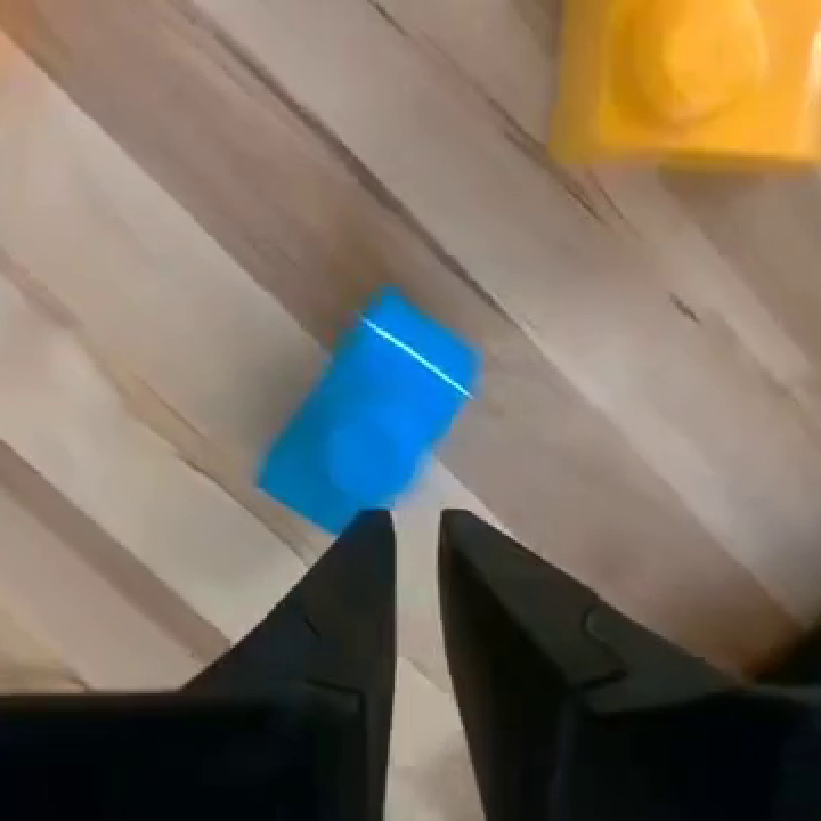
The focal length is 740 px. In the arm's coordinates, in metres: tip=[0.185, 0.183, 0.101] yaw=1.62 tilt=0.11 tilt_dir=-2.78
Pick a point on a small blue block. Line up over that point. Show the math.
Small blue block: pixel (368, 429)
Going straight down, the gripper lands at: (407, 415)
Offset right in the picture ≈ -0.009 m
Offset up in the picture ≈ -0.004 m
Picture right, in the arm's axes = (cos(yaw), sin(yaw)) = (cos(1.62), sin(1.62)) = (-0.049, 0.999)
Picture up, in the arm's axes = (-sin(yaw), cos(yaw)) = (-0.999, -0.049)
Move = offset right * picture right + offset up * picture up = -0.009 * (-0.049, 0.999) + (-0.004) * (-0.999, -0.049) = (0.004, -0.009) m
Goal = tip + move = (0.185, 0.183) + (0.004, -0.009) = (0.189, 0.174) m
Distance to move = sqrt(0.004^2 + (-0.009)^2) = 0.010 m
Already lined up (within 0.02 m)? 0.010 < 0.02, so yes
